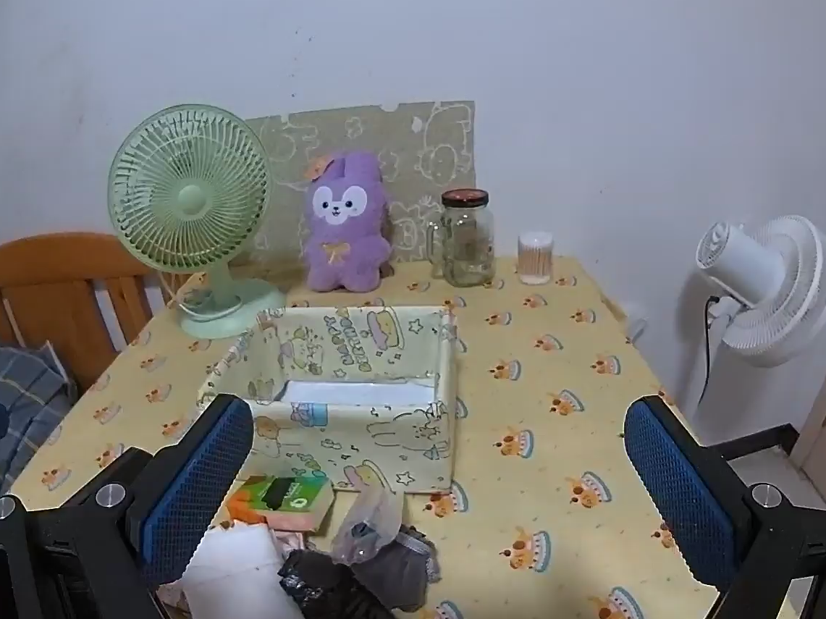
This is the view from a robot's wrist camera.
Toward the white fan at pixel 777,274 in the image: is the green desk fan at pixel 190,172 moved up or down? down
Going by the photo, to move the green desk fan at pixel 190,172 to where the white fan at pixel 777,274 is, would you go right or left? right
Seen in the photo, is the white fan at pixel 777,274 positioned left or right of the purple plush bunny? right
Is the measured width of the purple plush bunny above 0.07 meters? (Y/N) Y
When the green desk fan at pixel 190,172 is moved over to the purple plush bunny, does it end up farther from the camera or closer to it? farther
